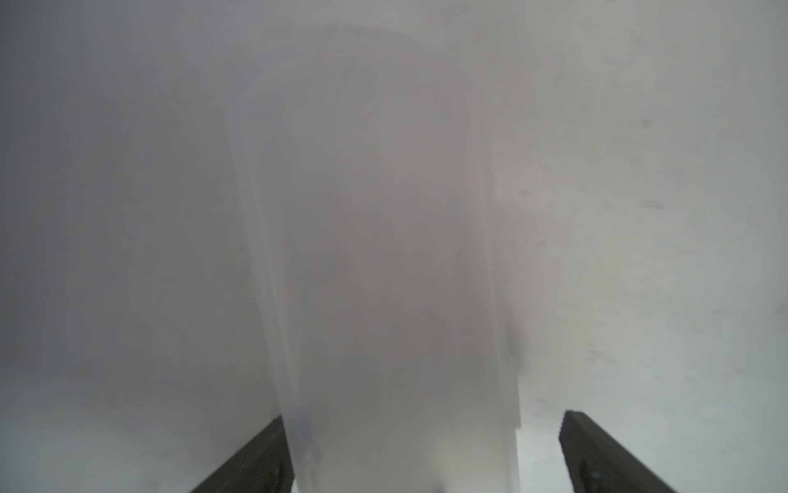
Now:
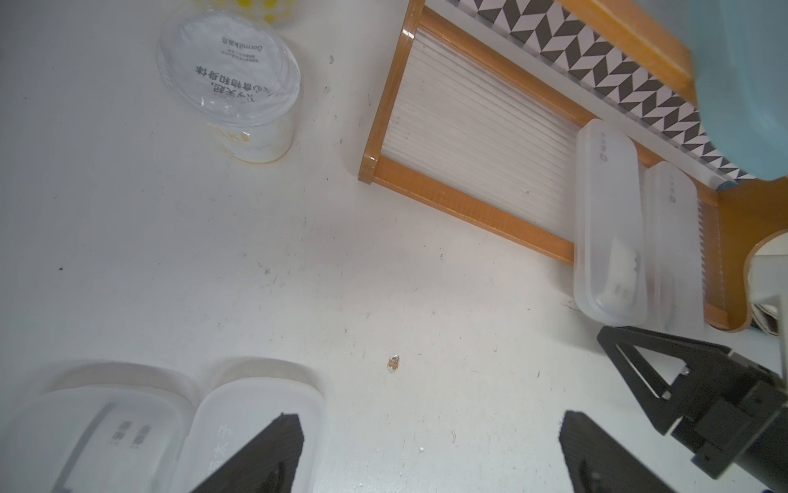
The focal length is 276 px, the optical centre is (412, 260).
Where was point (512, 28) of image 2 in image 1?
out of view
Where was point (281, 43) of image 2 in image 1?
out of view
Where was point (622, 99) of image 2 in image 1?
out of view
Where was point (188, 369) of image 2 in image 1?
out of view
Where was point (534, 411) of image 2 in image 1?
[596, 105]
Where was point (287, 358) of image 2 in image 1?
out of view
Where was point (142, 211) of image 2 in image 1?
out of view
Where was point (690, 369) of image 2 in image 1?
moved
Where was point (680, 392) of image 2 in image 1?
moved
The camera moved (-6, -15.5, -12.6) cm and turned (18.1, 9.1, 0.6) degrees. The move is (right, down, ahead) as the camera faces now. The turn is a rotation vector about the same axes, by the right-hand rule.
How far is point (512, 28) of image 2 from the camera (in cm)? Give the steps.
Same point in image 1: out of view, so can't triangulate
Depth: about 37.5 cm
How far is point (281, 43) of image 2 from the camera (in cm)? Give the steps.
Same point in image 1: out of view, so can't triangulate
Depth: about 17.5 cm
